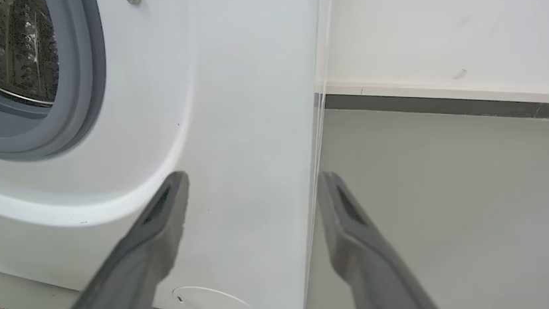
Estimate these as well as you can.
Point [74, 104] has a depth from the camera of 24.1 centimetres.
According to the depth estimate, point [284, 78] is 18.0 centimetres from the camera.
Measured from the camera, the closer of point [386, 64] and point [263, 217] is point [263, 217].
